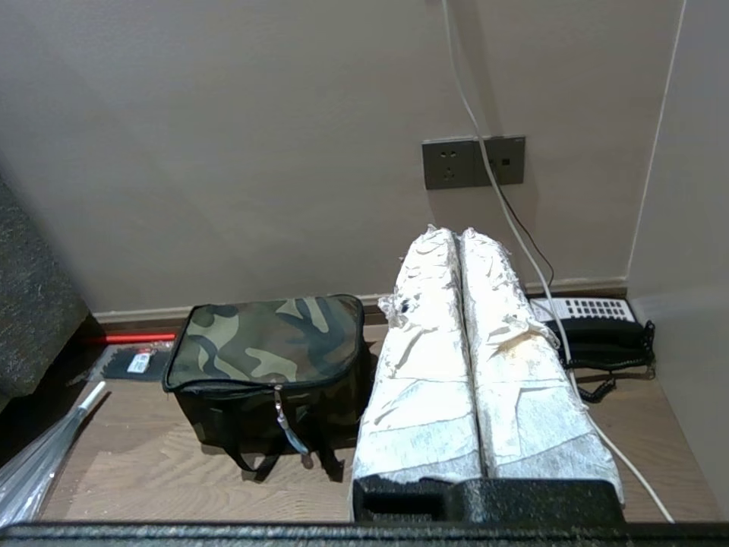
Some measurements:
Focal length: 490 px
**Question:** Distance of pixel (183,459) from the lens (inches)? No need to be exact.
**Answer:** 35 in

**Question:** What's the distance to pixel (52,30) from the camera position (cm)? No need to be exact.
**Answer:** 77 cm

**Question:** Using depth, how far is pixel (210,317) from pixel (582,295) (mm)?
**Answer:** 726 mm

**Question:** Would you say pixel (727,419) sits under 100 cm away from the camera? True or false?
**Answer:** true

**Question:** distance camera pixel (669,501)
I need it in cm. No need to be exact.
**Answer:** 67 cm

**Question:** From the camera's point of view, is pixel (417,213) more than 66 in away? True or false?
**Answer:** false

